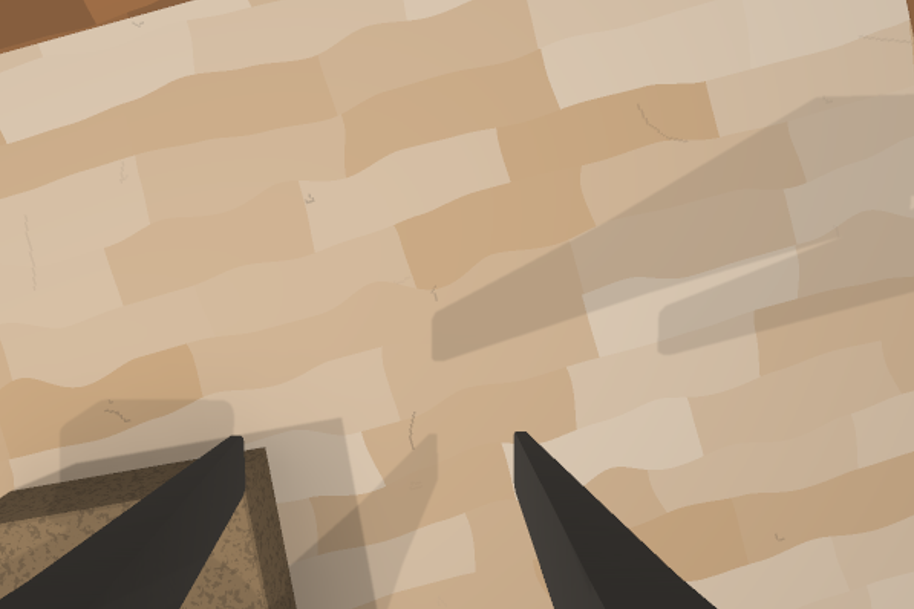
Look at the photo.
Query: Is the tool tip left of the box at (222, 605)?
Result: no
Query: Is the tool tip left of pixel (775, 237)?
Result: yes
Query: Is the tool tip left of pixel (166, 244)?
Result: no
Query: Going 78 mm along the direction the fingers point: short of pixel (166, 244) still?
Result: no
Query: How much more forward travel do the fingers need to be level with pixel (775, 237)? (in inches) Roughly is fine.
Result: 2 in
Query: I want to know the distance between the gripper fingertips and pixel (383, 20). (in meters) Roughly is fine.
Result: 0.13 m
